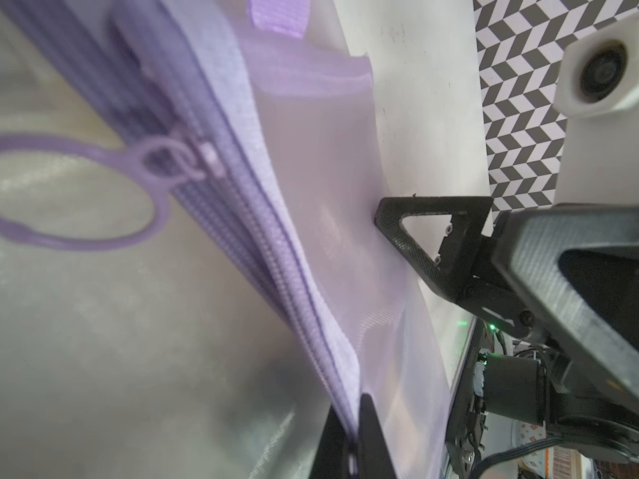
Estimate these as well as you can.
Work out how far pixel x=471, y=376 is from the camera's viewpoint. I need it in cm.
26.2 centimetres
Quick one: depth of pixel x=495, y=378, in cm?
25.7 centimetres
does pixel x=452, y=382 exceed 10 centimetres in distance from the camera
yes
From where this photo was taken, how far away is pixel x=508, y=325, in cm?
13.0 centimetres
